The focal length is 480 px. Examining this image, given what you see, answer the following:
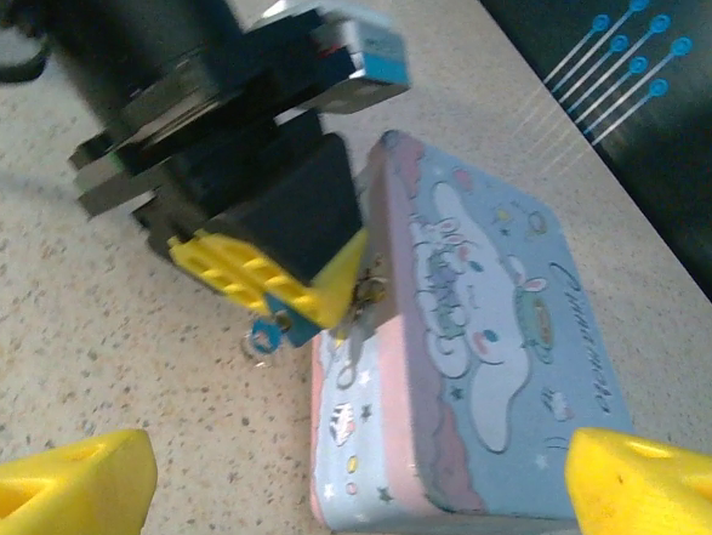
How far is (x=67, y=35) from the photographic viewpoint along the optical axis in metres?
0.13

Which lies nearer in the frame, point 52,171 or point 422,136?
point 52,171

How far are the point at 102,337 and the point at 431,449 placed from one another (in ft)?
0.48

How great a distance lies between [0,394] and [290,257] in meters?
0.13

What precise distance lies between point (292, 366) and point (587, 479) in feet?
0.56

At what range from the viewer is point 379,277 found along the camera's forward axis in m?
0.19

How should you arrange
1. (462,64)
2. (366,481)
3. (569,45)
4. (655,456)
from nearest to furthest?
(655,456)
(366,481)
(462,64)
(569,45)

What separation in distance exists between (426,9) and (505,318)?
0.50 meters

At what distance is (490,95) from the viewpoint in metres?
0.53

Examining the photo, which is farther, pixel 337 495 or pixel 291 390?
pixel 291 390

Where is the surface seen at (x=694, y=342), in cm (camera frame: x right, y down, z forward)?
(31.5, 7.0, 43.9)

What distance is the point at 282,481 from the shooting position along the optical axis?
20.6 centimetres

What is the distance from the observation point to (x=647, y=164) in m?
0.56

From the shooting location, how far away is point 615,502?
0.08 m

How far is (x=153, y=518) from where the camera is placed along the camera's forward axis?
6.95 inches

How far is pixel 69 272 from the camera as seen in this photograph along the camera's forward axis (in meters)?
0.21

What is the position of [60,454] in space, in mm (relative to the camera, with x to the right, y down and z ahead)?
(-51, 32, 80)

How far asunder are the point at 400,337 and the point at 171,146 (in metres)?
0.10

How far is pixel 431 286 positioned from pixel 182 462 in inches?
4.90

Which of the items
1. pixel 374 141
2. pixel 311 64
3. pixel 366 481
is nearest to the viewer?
pixel 311 64

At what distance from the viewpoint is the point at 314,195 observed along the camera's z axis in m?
0.16

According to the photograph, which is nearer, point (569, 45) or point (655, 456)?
point (655, 456)

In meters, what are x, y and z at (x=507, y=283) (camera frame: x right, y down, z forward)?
(0.072, 0.008, 0.225)
